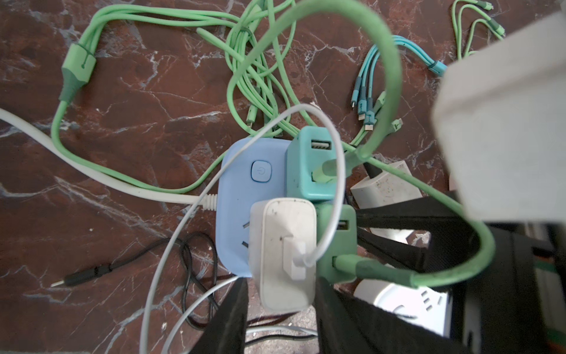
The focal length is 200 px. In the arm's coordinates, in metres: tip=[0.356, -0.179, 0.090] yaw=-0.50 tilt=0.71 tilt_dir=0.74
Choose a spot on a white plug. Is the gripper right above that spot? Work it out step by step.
White plug: at (281, 245)
Going straight down, the gripper lands at: (280, 290)
Offset right in the picture ≈ -0.002 m
Offset up in the picture ≈ 0.020 m
Picture right, in the arm's axes = (cos(yaw), sin(yaw)) = (cos(-0.50), sin(-0.50)) = (0.878, -0.479)
Picture up, in the arm's axes = (-sin(yaw), cos(yaw)) = (0.479, 0.878)
Move = offset right * picture right + offset up * picture up = -0.002 * (0.878, -0.479) + 0.020 * (0.479, 0.878) = (0.008, 0.019) m
New position = tip + move = (0.356, -0.179) + (0.008, 0.019) = (0.364, -0.160) m
Length of the move = sqrt(0.008^2 + 0.019^2) = 0.021 m
Lined up (within 0.02 m)? 0.021 >= 0.02, so no
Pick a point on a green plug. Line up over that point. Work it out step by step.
Green plug: at (337, 245)
Going straight down, the gripper lands at: (280, 290)
Offset right in the picture ≈ 0.034 m
Offset up in the picture ≈ 0.017 m
Picture right, in the arm's axes = (cos(yaw), sin(yaw)) = (cos(-0.50), sin(-0.50)) = (0.878, -0.479)
Picture up, in the arm's axes = (-sin(yaw), cos(yaw)) = (0.479, 0.878)
Move = offset right * picture right + offset up * picture up = 0.034 * (0.878, -0.479) + 0.017 * (0.479, 0.878) = (0.038, -0.001) m
New position = tip + move = (0.356, -0.179) + (0.038, -0.001) = (0.394, -0.180) m
Length of the move = sqrt(0.038^2 + (-0.001)^2) = 0.038 m
Lined up before moving (within 0.02 m)? 0.038 >= 0.02, so no
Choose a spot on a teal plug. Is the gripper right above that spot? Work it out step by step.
Teal plug: at (306, 171)
Going straight down, the gripper lands at: (280, 290)
Offset right in the picture ≈ 0.015 m
Offset up in the picture ≈ 0.055 m
Picture right, in the arm's axes = (cos(yaw), sin(yaw)) = (cos(-0.50), sin(-0.50)) = (0.878, -0.479)
Picture up, in the arm's axes = (-sin(yaw), cos(yaw)) = (0.479, 0.878)
Move = offset right * picture right + offset up * picture up = 0.015 * (0.878, -0.479) + 0.055 * (0.479, 0.878) = (0.040, 0.041) m
New position = tip + move = (0.356, -0.179) + (0.040, 0.041) = (0.396, -0.138) m
Length of the move = sqrt(0.040^2 + 0.041^2) = 0.057 m
Lined up (within 0.02 m)? 0.057 >= 0.02, so no
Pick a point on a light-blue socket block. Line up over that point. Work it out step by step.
Light-blue socket block: at (236, 214)
Going straight down, the gripper lands at: (280, 290)
Offset right in the picture ≈ -0.018 m
Offset up in the picture ≈ 0.033 m
Picture right, in the arm's axes = (cos(yaw), sin(yaw)) = (cos(-0.50), sin(-0.50)) = (0.878, -0.479)
Picture up, in the arm's axes = (-sin(yaw), cos(yaw)) = (0.479, 0.878)
Move = offset right * picture right + offset up * picture up = -0.018 * (0.878, -0.479) + 0.033 * (0.479, 0.878) = (0.000, 0.038) m
New position = tip + move = (0.356, -0.179) + (0.000, 0.038) = (0.356, -0.141) m
Length of the move = sqrt(0.000^2 + 0.038^2) = 0.038 m
Lined up before moving (within 0.02 m)? 0.038 >= 0.02, so no
